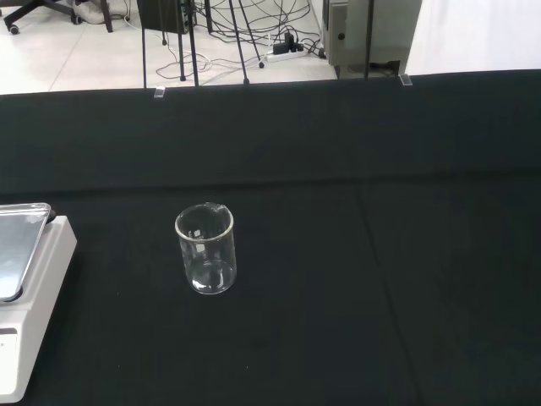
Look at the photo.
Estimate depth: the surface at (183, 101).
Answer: 991 millimetres
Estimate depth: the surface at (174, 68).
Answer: 2623 millimetres
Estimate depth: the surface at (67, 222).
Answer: 657 millimetres
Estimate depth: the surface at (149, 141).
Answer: 889 millimetres
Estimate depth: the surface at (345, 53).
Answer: 2322 millimetres
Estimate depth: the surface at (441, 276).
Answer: 664 millimetres
